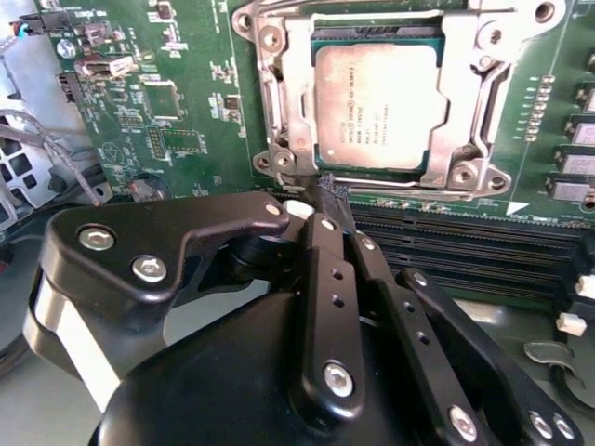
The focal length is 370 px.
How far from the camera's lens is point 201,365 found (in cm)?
6.2

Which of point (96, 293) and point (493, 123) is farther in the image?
point (493, 123)

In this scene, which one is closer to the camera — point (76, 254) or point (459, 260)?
point (76, 254)

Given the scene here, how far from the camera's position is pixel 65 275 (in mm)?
69

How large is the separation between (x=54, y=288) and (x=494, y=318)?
0.172 meters

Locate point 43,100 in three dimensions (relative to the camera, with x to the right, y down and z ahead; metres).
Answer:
(-0.140, -0.067, 0.201)

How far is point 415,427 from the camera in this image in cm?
6.7

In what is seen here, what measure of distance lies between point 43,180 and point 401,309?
239 mm

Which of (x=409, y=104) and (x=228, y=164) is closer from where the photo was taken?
(x=409, y=104)

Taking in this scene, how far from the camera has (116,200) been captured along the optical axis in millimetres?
205

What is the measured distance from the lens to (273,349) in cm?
7.2

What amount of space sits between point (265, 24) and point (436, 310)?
0.352ft

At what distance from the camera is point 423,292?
110 millimetres

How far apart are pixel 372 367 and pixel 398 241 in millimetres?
91

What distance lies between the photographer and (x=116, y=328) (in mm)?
69

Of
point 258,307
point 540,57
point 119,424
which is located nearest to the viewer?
point 119,424

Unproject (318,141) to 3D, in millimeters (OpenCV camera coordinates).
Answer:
(8, -31, 142)

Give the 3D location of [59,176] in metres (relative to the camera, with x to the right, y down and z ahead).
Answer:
(-0.155, -0.029, 0.238)

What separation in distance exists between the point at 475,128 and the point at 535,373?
102 mm

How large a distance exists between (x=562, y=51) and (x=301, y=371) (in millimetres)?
118

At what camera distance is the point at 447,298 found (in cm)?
11.3

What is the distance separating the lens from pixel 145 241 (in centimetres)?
7.8

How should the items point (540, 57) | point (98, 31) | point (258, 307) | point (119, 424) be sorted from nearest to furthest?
point (119, 424)
point (258, 307)
point (540, 57)
point (98, 31)
